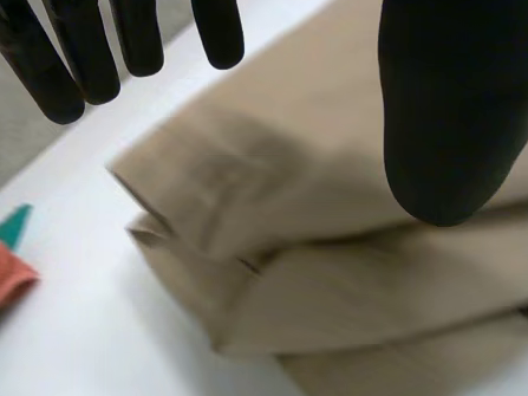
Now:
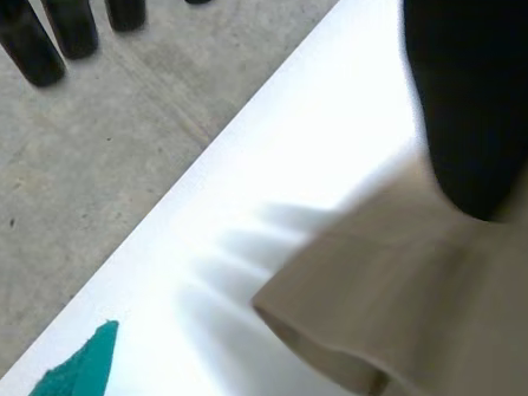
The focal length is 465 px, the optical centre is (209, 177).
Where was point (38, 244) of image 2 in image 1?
out of view
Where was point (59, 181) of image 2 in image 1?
out of view
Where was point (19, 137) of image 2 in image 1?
out of view
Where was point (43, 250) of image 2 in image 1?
out of view
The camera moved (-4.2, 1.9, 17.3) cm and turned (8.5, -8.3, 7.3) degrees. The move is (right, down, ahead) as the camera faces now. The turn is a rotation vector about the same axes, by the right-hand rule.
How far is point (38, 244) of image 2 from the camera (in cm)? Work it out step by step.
Same point in image 1: out of view, so can't triangulate
Estimated depth: about 48.6 cm
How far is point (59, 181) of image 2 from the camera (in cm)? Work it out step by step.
Same point in image 1: out of view, so can't triangulate
Estimated depth: about 49.2 cm
